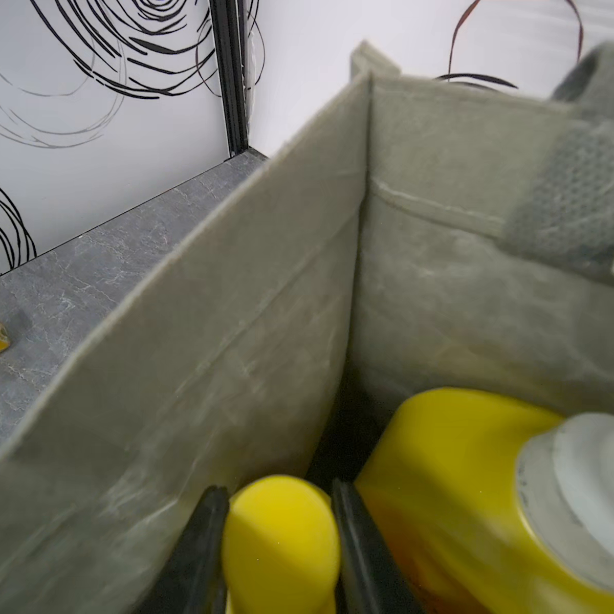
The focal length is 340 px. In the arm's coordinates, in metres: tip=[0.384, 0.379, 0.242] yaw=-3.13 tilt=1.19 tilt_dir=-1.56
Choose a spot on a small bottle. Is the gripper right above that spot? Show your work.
Small bottle: at (280, 536)
Going straight down, the gripper lands at: (279, 501)
Gap right in the picture ≈ 0.001 m
Gap up in the picture ≈ -0.011 m
Picture right, in the arm's axes = (cos(yaw), sin(yaw)) = (cos(-3.13), sin(-3.13)) = (-1.000, -0.012)
Picture up, in the arm's axes = (-sin(yaw), cos(yaw)) = (0.012, -1.000)
Move = gap right × picture right + gap up × picture up = 0.001 × (-1.000, -0.012) + (-0.011) × (0.012, -1.000) = (-0.001, 0.011) m
Target = tip + move = (0.384, 0.379) + (-0.001, 0.011) = (0.383, 0.390) m
Length of the move = √((-0.001)² + 0.011²) = 0.011 m
Lined up (within 0.02 m)? 0.011 < 0.02, so yes
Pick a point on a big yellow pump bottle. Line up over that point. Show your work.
Big yellow pump bottle: at (460, 505)
Going straight down, the gripper lands at: (279, 501)
Gap right in the picture ≈ 0.056 m
Gap up in the picture ≈ 0.002 m
Picture right, in the arm's axes = (cos(yaw), sin(yaw)) = (cos(-3.13), sin(-3.13)) = (-1.000, -0.012)
Picture up, in the arm's axes = (-sin(yaw), cos(yaw)) = (0.012, -1.000)
Move = gap right × picture right + gap up × picture up = 0.056 × (-1.000, -0.012) + 0.002 × (0.012, -1.000) = (-0.056, -0.003) m
Target = tip + move = (0.384, 0.379) + (-0.056, -0.003) = (0.328, 0.376) m
Length of the move = √((-0.056)² + (-0.003)²) = 0.056 m
Already lined up (within 0.02 m)? 0.056 ≥ 0.02, so no
